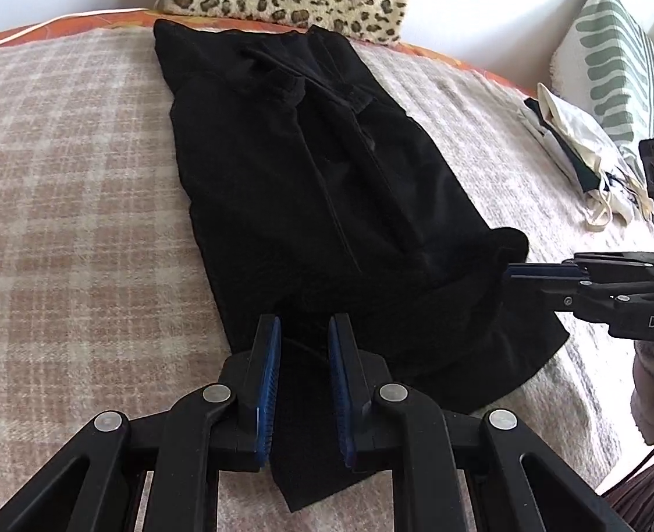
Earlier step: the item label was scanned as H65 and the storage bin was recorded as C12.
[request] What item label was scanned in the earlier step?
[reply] The scanned item label was H65.
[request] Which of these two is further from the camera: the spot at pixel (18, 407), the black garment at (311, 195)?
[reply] The black garment at (311, 195).
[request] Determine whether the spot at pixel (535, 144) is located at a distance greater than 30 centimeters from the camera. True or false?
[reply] True.
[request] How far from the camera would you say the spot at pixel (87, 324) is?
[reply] 14.6 centimeters.
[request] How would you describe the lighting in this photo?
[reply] The scene is brightly lit, with the right side appearing especially pale and bright.
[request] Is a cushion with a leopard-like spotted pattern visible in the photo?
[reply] Yes, at the top.
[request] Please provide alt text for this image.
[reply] Robotic grippers are positioned around a black garment laid on a plaid blanket.
